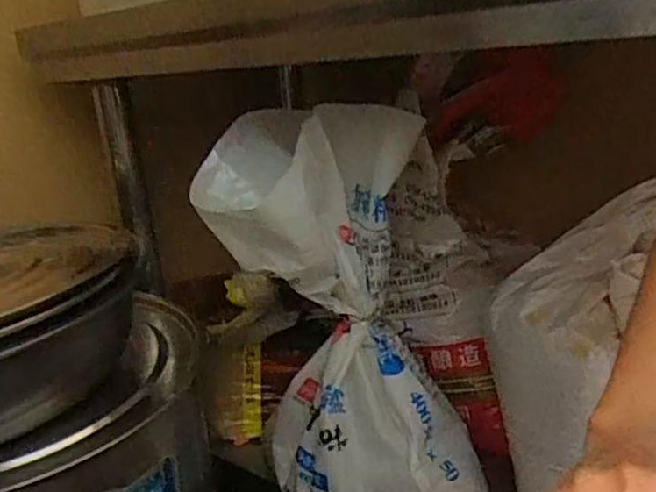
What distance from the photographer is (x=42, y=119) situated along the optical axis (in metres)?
0.874

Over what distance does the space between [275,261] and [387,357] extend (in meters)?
0.195

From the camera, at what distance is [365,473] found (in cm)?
69.0

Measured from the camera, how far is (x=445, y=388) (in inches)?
34.01

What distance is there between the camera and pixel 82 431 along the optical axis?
0.541m

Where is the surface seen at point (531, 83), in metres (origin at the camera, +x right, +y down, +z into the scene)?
(0.271, -0.214, 0.852)

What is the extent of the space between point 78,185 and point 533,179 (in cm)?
71.2

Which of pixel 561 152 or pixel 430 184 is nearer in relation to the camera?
pixel 430 184

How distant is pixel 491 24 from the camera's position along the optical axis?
0.452m

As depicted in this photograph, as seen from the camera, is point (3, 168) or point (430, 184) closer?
point (430, 184)

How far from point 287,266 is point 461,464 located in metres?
0.314

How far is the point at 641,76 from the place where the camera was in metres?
0.926

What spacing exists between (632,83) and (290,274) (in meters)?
0.614

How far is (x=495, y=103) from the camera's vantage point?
851 millimetres

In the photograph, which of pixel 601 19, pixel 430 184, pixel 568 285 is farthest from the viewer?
pixel 430 184

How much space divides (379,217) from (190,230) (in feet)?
1.317

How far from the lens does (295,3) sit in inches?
21.73

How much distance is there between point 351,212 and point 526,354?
0.248 metres

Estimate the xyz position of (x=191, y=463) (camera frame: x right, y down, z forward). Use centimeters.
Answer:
(-17.3, 27.6, 77.8)

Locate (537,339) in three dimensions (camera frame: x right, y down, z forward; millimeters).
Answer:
(218, 98, 653)

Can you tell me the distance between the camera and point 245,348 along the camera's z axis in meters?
0.913

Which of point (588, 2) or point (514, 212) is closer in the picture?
point (588, 2)

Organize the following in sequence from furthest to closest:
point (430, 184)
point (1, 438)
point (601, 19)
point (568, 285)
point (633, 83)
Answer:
point (633, 83) > point (430, 184) > point (568, 285) > point (1, 438) > point (601, 19)
